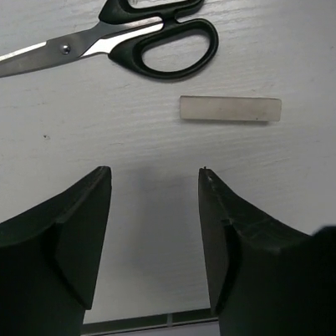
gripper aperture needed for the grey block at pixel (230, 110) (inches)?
Just about 0.5 inches.
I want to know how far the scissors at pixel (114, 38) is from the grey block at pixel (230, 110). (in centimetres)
Looks like 7.6 centimetres.
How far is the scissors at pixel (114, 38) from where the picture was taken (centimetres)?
Maybe 18.5 centimetres.
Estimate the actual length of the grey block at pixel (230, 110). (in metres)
Estimated 0.054 metres.
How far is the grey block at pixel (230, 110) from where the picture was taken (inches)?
About 6.9 inches.
